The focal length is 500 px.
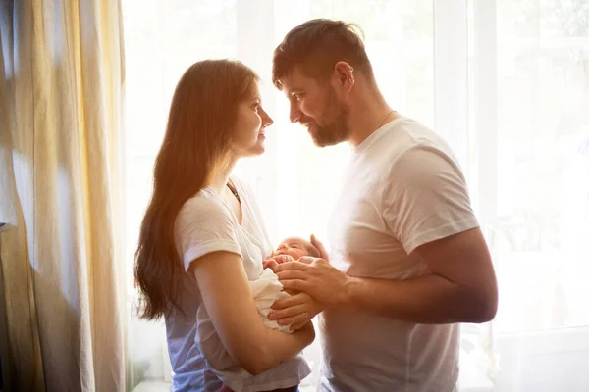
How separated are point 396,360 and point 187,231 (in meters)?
0.60

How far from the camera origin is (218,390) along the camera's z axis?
1146 millimetres

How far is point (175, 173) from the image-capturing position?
3.85ft

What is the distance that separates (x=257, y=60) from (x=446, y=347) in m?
1.29

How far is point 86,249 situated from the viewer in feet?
5.65

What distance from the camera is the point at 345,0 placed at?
78.1 inches

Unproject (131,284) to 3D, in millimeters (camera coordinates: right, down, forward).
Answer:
(-654, 355, 2012)

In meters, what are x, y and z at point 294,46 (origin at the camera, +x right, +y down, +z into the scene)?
(0.00, -0.43, 1.44)

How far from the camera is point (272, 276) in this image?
3.92 feet

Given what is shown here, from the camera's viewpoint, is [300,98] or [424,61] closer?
[300,98]

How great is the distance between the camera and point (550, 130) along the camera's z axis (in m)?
2.05

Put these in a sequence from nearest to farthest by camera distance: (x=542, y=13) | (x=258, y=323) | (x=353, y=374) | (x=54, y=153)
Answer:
(x=258, y=323) → (x=353, y=374) → (x=54, y=153) → (x=542, y=13)

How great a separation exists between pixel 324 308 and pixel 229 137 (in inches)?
18.9

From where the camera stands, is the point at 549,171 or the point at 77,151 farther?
the point at 549,171

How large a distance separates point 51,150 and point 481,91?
1632 mm

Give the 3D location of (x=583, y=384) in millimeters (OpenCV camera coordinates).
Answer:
(1237, 809, 2152)

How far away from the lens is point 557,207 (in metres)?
2.07

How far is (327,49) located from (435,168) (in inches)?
20.0

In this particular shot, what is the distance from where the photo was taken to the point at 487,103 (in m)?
2.05

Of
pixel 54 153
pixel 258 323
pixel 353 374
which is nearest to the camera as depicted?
pixel 258 323

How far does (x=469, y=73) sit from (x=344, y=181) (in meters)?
1.02

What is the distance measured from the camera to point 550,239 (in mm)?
2080

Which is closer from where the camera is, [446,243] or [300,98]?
[446,243]
